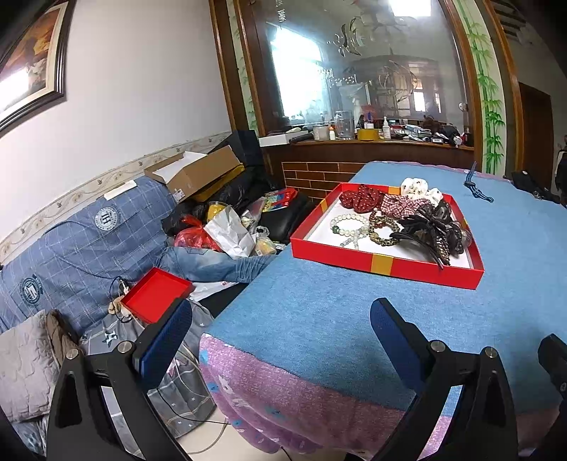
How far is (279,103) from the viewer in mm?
1302

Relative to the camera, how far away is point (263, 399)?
15.3 cm

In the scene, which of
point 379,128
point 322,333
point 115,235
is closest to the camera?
point 322,333

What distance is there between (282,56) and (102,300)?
177.0 centimetres

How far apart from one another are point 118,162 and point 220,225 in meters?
0.86

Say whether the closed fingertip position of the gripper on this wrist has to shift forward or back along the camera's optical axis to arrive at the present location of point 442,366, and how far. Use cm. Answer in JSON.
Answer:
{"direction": "back", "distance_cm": 8.1}

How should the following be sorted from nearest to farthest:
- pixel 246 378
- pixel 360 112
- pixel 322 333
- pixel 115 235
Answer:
pixel 246 378 → pixel 322 333 → pixel 115 235 → pixel 360 112

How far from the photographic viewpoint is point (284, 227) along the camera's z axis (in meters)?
1.08

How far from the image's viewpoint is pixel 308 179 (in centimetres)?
123.5

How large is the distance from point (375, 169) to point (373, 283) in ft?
1.96

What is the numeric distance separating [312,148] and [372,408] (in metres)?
1.17

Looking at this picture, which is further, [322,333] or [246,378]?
[322,333]

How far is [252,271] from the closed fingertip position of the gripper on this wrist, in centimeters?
72.6

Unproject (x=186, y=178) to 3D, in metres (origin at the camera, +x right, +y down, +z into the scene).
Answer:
(-0.428, -0.264, 0.884)

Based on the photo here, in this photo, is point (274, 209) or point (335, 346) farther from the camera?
point (274, 209)

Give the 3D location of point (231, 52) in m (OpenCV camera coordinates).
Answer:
(-0.369, -1.350, 1.136)

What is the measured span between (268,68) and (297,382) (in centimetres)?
162.4

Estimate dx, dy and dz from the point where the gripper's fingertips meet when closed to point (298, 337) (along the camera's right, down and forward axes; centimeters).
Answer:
(1.7, 6.3, 6.6)

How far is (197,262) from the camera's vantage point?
826 millimetres

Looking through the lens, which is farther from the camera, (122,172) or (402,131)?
(122,172)

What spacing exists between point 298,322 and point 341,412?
106mm

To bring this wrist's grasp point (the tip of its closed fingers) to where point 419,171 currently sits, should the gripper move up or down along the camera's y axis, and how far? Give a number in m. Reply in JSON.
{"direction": "up", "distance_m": 0.267}

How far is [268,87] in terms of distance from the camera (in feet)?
3.94

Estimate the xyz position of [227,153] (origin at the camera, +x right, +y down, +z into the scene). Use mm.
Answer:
(-287, -437, 1060)

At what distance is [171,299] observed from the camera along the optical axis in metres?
0.73

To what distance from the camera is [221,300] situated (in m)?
0.76

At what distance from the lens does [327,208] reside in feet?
1.35
